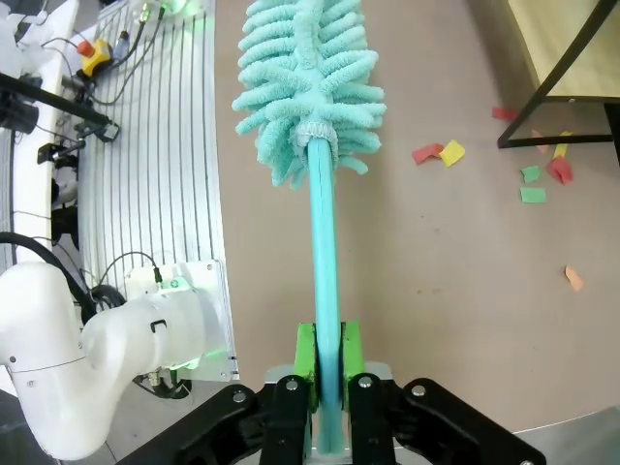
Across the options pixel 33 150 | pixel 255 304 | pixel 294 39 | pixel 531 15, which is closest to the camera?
pixel 294 39

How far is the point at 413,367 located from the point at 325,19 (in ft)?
1.403

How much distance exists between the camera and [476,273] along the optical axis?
40.9cm

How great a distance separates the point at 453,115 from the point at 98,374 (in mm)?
560

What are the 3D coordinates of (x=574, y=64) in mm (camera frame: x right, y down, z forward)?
(251, -162, 220)

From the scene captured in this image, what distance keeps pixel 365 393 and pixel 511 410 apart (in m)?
0.437

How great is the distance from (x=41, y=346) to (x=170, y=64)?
64.2cm

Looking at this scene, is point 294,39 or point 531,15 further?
point 531,15

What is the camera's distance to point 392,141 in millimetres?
445

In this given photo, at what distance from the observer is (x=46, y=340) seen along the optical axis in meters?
0.313

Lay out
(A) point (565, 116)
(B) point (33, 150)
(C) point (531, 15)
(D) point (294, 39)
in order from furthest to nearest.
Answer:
(B) point (33, 150)
(A) point (565, 116)
(C) point (531, 15)
(D) point (294, 39)

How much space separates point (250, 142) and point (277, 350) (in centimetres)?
31.4

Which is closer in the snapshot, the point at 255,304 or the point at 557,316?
the point at 557,316

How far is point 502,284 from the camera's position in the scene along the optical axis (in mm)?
395

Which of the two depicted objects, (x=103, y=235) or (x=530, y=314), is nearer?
(x=530, y=314)

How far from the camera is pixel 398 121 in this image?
44.1 cm

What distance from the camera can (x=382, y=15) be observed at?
440 millimetres

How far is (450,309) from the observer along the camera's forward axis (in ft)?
1.384

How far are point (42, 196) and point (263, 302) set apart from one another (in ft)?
2.158

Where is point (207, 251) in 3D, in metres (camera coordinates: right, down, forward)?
(-0.180, 0.018, 0.680)

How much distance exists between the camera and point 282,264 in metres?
0.511

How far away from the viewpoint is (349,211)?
47.1 cm

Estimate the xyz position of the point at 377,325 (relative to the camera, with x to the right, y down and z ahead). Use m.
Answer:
(0.105, 0.113, 0.460)
